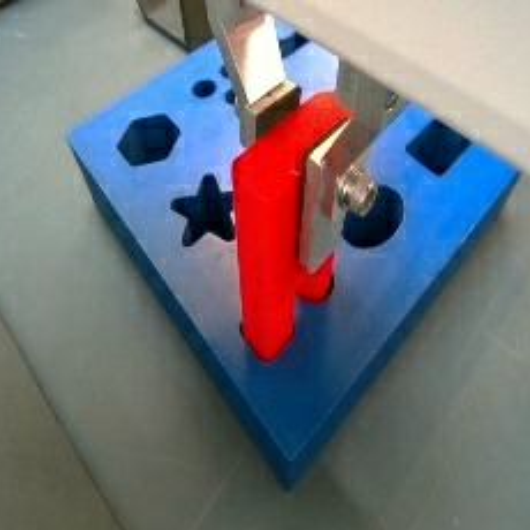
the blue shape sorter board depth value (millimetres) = 165
